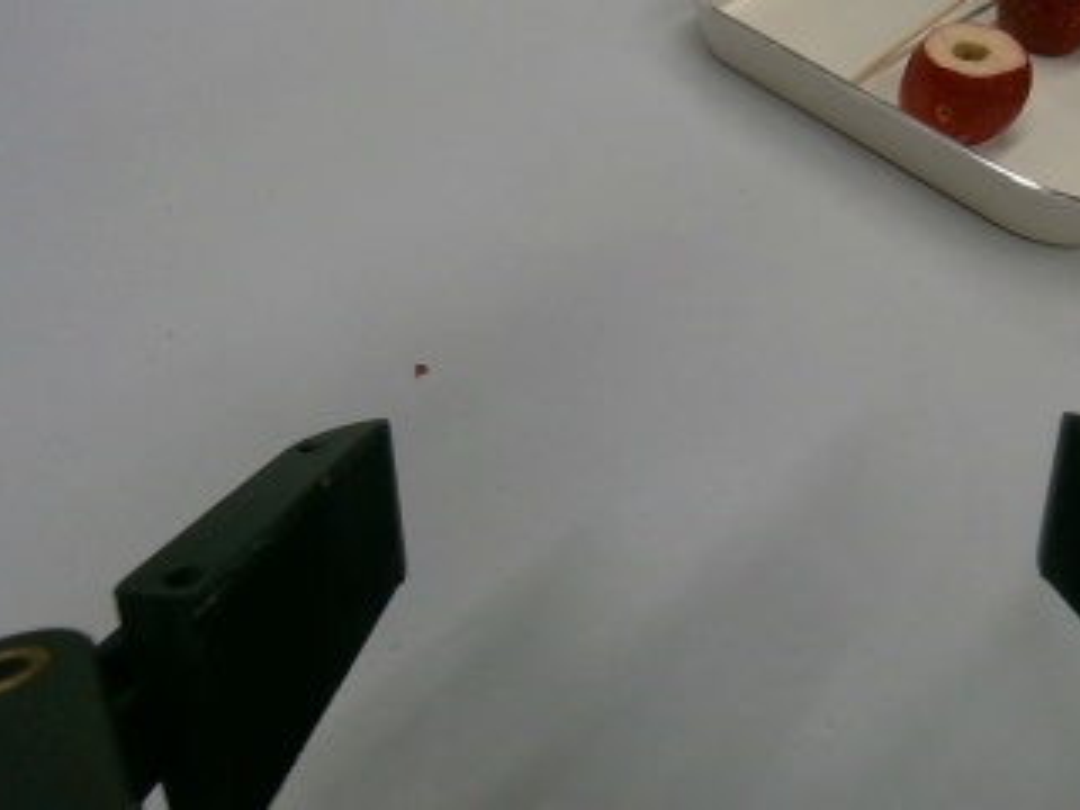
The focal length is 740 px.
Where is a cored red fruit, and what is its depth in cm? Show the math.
Position in the image: (963, 89)
Edge pixels: (912, 52), (1021, 106)
Apparent size = √((1021 − 912)² + (106 − 52)²) = 122 px
True size ≈ 3.0 cm
Depth = focal length × true size / apparent size = 740 × 3.0 / 122 = 18.2 cm
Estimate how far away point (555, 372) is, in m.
0.154
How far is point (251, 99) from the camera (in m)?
0.206
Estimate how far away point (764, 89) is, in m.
0.209
